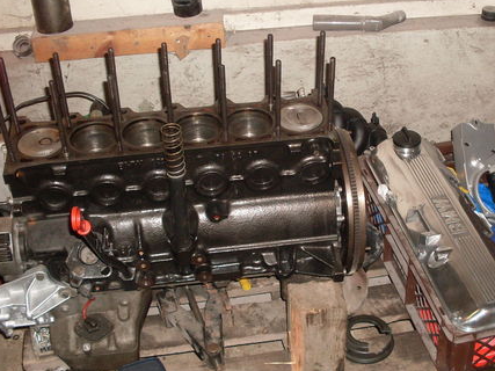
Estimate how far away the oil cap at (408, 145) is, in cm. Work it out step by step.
Edges: (406, 127), (406, 159)
Real span ~ 7.4 cm
Span in pixels = 159 - 127 = 32 px
Focal length ~ 810 px
Depth = focal length * real span / span in pixels = 810 * 7.4 / 32 = 187.3 cm
